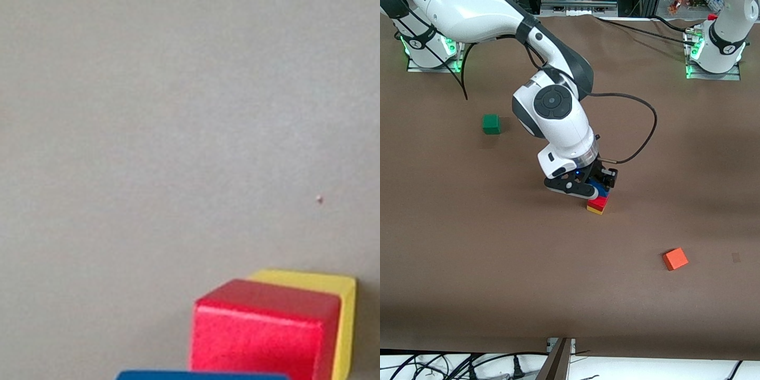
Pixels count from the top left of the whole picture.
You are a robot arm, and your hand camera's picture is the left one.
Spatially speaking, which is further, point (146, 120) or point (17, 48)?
point (17, 48)

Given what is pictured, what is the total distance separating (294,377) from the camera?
214 mm

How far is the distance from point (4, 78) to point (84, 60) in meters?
0.05

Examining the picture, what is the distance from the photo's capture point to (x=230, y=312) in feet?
0.73

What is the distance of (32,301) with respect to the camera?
376 mm

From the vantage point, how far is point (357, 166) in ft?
1.01

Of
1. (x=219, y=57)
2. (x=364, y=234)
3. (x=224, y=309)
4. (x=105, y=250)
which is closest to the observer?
(x=224, y=309)

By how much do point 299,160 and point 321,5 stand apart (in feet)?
0.24

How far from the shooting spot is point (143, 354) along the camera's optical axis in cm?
35.1

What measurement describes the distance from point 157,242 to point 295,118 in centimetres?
9.9

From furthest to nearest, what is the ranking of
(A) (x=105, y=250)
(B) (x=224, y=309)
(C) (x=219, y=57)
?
(A) (x=105, y=250)
(C) (x=219, y=57)
(B) (x=224, y=309)

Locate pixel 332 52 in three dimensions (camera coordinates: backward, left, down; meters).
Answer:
(-0.310, -0.069, -0.066)

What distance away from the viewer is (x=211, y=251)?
33.5cm

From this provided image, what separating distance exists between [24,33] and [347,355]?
246 millimetres

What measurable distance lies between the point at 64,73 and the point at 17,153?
0.175ft

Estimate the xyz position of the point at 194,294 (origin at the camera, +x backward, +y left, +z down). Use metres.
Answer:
(-0.339, -0.003, 0.056)

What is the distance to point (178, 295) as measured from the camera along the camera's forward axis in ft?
1.12

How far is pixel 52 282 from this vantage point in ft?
1.22

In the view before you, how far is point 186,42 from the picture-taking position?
33.6 cm

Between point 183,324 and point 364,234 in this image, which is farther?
point 183,324

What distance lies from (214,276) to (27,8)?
7.11 inches

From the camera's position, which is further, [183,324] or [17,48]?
[17,48]

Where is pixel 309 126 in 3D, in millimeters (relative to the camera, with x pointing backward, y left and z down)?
(-315, -59, -31)
